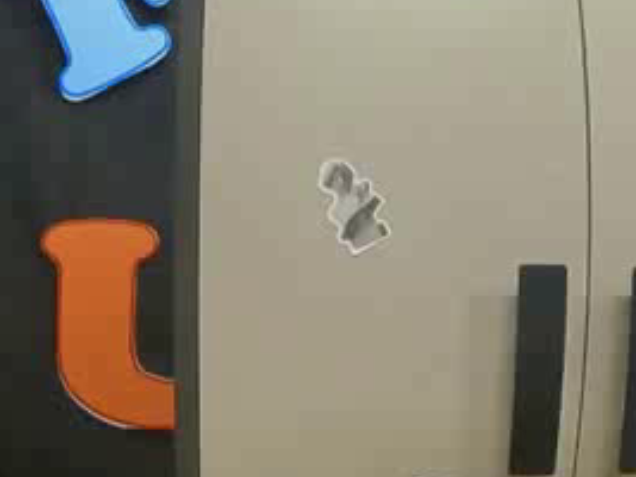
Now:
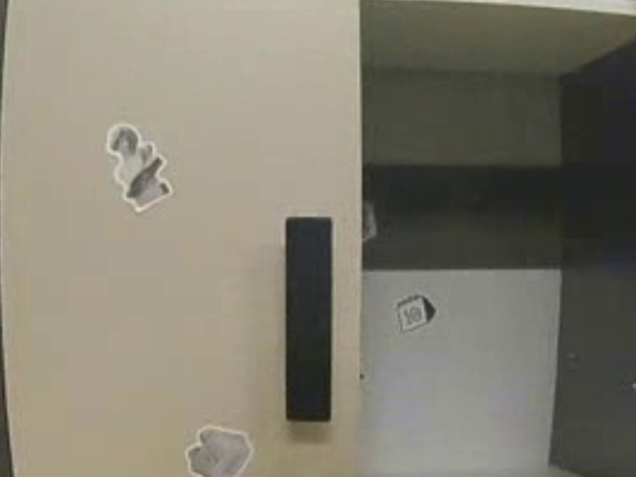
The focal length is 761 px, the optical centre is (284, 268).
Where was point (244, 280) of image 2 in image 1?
[468, 328]
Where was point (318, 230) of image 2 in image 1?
[552, 277]
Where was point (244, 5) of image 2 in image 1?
[458, 34]
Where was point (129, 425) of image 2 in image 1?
out of view
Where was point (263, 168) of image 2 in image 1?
[487, 209]
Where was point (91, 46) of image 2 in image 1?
[300, 73]
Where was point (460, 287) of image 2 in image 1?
out of view
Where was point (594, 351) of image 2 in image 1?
out of view
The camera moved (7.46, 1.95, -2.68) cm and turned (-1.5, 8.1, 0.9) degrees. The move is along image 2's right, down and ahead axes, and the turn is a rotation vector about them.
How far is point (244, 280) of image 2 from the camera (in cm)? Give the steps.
In image 1: (468, 328)
Lens distortion: too large to triangulate
Depth by eye ≈ 51.2 cm
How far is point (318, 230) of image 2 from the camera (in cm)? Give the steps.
In image 1: (552, 277)
Lens distortion: too large to triangulate
Depth by eye ≈ 49.1 cm
